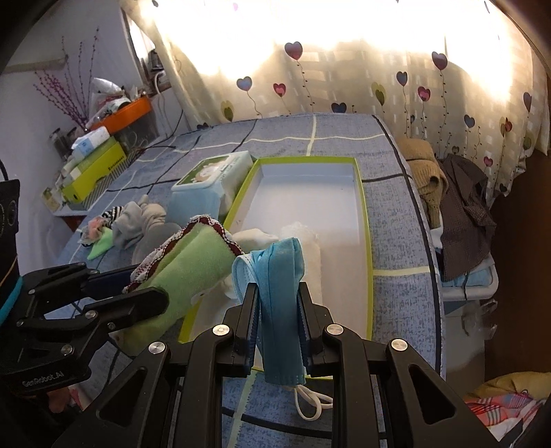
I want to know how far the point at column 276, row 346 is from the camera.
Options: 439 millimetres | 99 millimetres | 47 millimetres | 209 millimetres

99 millimetres

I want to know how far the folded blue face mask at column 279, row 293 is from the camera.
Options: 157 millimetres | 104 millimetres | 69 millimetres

104 millimetres

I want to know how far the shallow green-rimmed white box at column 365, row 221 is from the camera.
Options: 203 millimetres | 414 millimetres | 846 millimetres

203 millimetres

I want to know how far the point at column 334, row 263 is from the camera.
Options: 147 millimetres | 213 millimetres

213 millimetres

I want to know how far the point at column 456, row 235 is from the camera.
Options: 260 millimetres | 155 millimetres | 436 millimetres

436 millimetres

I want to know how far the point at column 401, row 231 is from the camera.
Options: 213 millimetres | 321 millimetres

213 millimetres

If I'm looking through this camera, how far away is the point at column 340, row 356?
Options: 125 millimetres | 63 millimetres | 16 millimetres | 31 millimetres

63 millimetres

